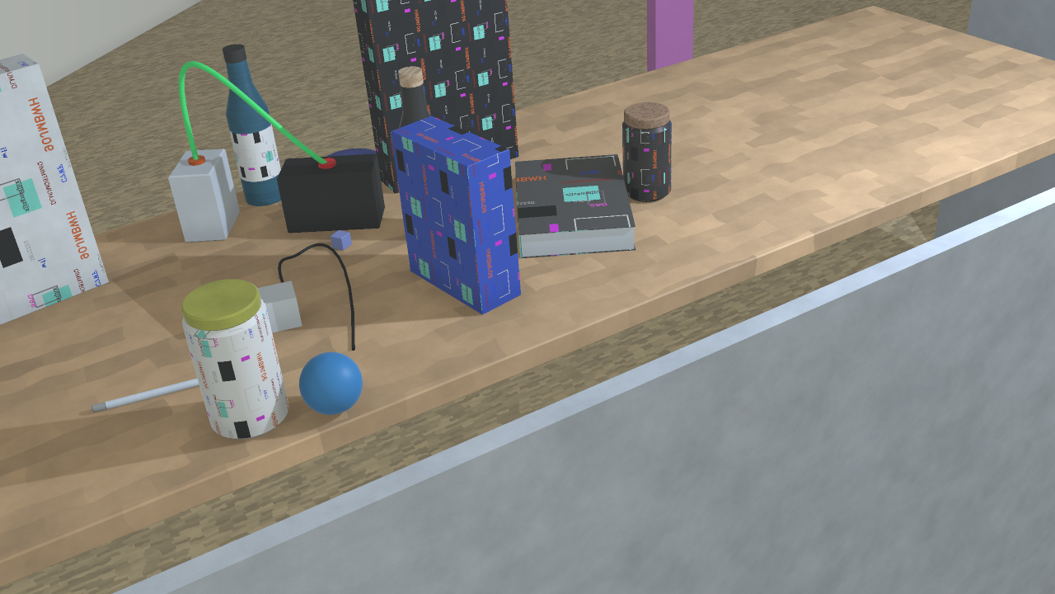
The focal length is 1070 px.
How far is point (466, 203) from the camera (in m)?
1.220
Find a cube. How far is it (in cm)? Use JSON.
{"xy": [340, 240], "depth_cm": 144.3}
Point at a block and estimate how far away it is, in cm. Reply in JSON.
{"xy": [281, 306], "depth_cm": 127.7}
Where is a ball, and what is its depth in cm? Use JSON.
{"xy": [330, 383], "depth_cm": 110.7}
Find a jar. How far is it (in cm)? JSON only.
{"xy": [647, 151], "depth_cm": 146.5}
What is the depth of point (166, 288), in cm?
139.7
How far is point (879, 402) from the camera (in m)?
1.011
